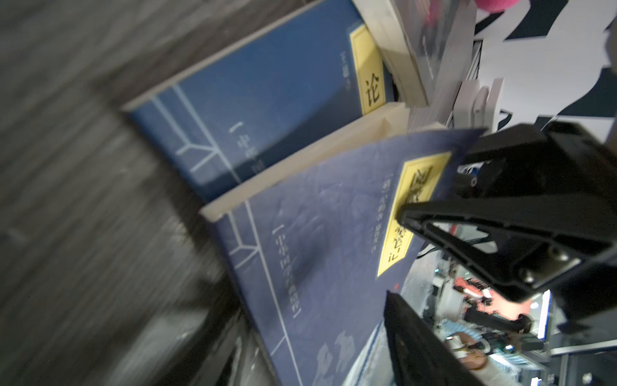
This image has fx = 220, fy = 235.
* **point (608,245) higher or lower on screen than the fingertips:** higher
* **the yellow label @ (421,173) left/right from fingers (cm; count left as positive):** -5.7
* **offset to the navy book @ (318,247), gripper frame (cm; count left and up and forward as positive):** [-0.2, +2.6, +0.8]
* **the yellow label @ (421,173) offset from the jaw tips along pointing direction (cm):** 4.4
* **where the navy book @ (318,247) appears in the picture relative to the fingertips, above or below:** above
